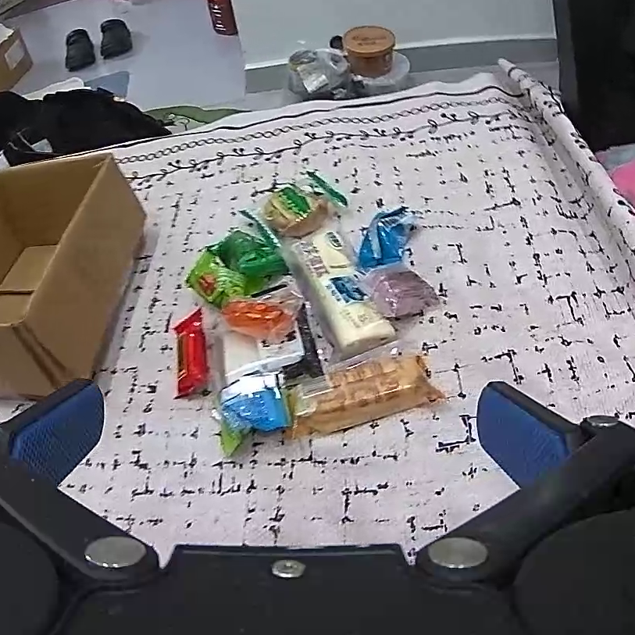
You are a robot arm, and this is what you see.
greater camera distance (the biscuit pack, the long white bar at pixel (x=340, y=297)): the long white bar
est. length of the biscuit pack: 9.0 centimeters
nearer item, the blue-green packet vs the red bar at pixel (x=190, y=351): the blue-green packet
